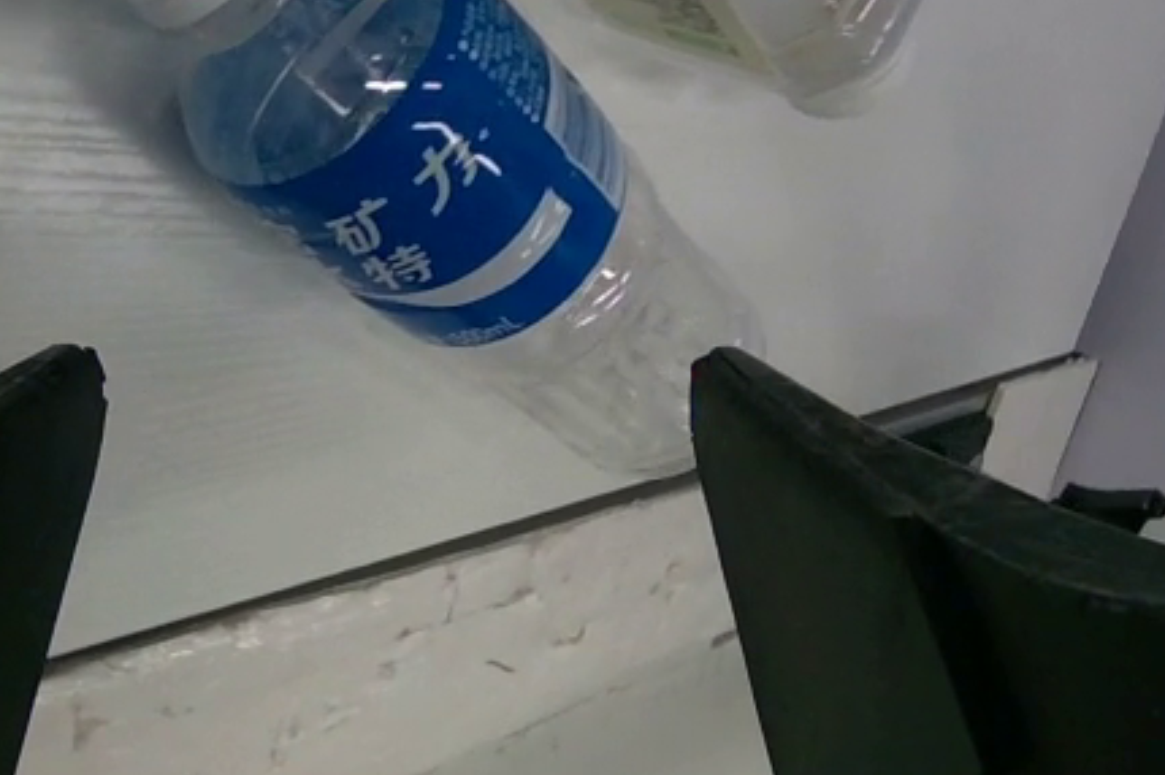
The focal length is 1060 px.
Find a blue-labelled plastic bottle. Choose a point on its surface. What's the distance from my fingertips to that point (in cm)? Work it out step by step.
Where the fingertips would meet: at (396, 350), depth ≈ 14.9 cm
Blue-labelled plastic bottle: at (367, 96), depth ≈ 17.4 cm
Ahead = object depth - fingertip depth = 17.4 - 14.9 = 2.5 cm
Right of the fingertips ≈ -0.6 cm
Down from the fingertips ≈ -3.9 cm
Straight-line distance = √(ahead² + right² + down²) = √(2.5² + (-0.6)² + (-3.9)²) = 4.7 cm
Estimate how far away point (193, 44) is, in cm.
18.5
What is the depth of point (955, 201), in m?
0.493
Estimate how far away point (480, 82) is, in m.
0.181
